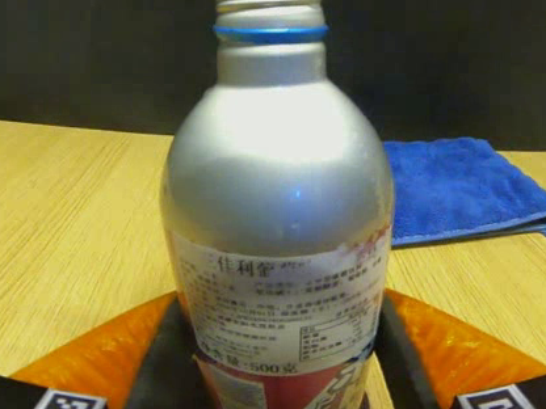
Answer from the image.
> In the actual world, the point at x=51, y=342 is how far from the point at x=255, y=290?
(A) 3.5 in (B) 6.7 in
B
> In the actual world, the point at x=37, y=13 is how far from the point at x=268, y=89?
(A) 14.8 in (B) 7.3 in
A
> In the actual world, the point at x=246, y=30 is how far from the point at x=253, y=156?
(A) 3.9 in (B) 2.1 in (C) 7.0 in (D) 1.2 in
D
> Tell me the distance from the viewpoint to the point at x=255, y=290.
(A) 6.5 in (B) 3.6 in
B
> Of the point at x=51, y=342 and the point at x=246, y=30, which one is farther from the camera?
(A) the point at x=51, y=342 (B) the point at x=246, y=30
A
